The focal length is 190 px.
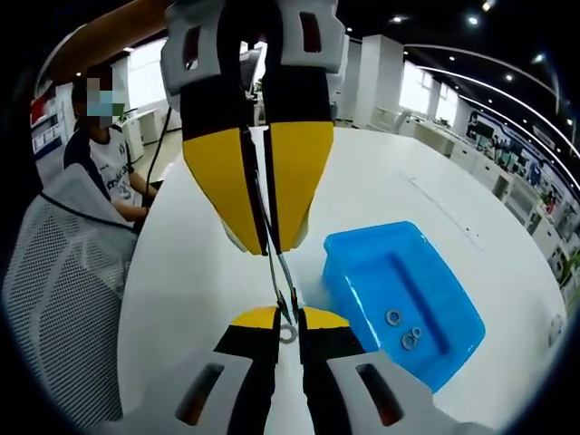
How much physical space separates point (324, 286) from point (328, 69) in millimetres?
189

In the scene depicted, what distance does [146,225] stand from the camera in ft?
0.80

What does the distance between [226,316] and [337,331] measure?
12.5cm

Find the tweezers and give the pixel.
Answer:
(287, 269)

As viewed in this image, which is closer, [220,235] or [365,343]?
[365,343]

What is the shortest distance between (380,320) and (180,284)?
0.21 meters

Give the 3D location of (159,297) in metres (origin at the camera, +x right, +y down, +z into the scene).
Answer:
(-0.143, 0.083, 0.161)

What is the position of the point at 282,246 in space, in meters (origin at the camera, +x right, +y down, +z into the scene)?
(-0.003, 0.010, 0.071)

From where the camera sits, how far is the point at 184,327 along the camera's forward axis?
142 millimetres

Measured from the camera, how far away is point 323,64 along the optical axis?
0.165 feet

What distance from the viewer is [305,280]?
19.8 centimetres

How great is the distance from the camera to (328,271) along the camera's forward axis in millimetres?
178

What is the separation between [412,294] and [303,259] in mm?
139

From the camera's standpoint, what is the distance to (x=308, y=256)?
0.22m

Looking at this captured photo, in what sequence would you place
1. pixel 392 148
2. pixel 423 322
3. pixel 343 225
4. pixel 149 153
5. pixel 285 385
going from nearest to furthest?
1. pixel 285 385
2. pixel 423 322
3. pixel 343 225
4. pixel 392 148
5. pixel 149 153

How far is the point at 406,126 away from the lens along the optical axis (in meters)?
2.41

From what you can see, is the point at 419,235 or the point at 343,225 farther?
the point at 343,225

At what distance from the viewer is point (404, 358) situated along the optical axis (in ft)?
0.40
